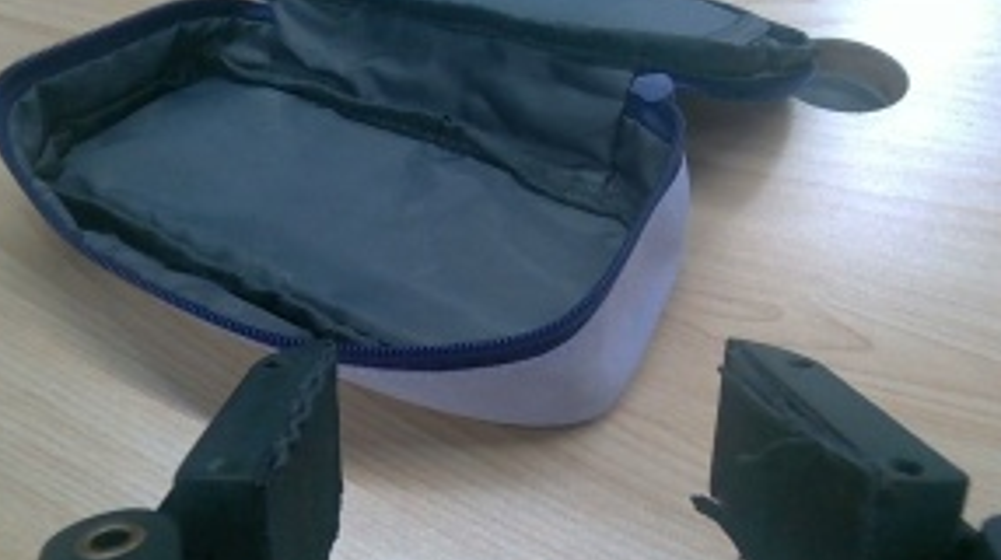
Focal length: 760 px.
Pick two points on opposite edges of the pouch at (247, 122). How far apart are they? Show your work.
Physical size ≈ 21.5 cm
Edges: (14, 64), (680, 231)
Size in pixels = √((680 − 14)² + (231 − 64)²) = 687 px
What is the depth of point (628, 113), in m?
0.238
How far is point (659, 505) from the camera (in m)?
0.190
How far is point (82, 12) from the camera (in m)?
0.356
